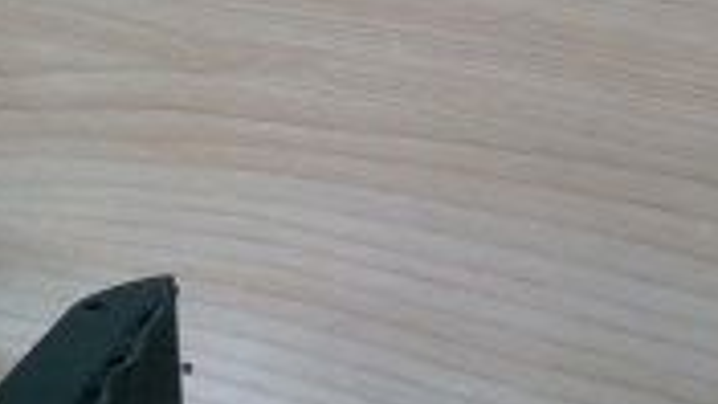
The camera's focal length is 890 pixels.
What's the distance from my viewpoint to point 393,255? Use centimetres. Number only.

17.7

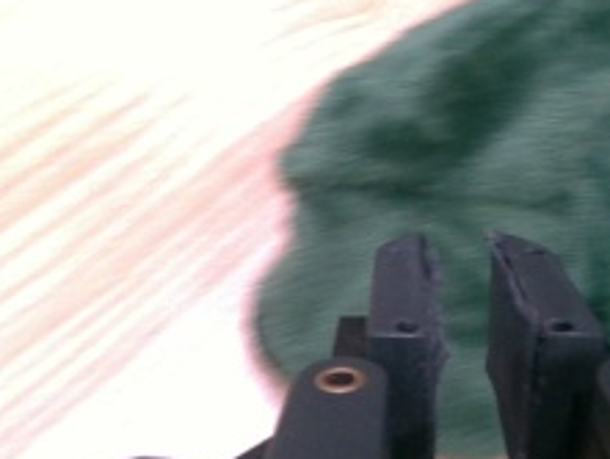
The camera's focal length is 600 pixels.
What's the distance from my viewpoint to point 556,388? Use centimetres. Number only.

7.2

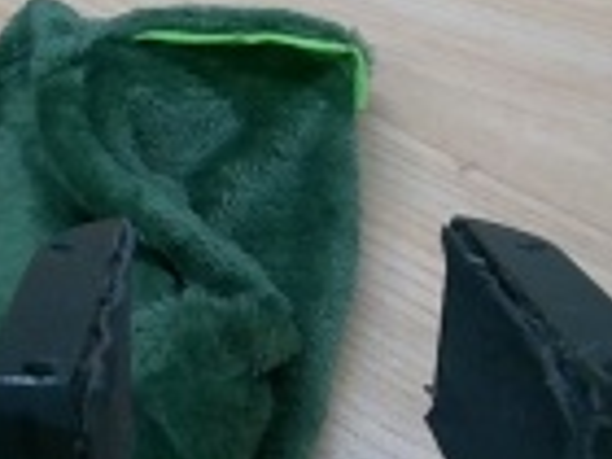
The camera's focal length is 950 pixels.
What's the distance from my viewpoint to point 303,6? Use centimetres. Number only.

21.8

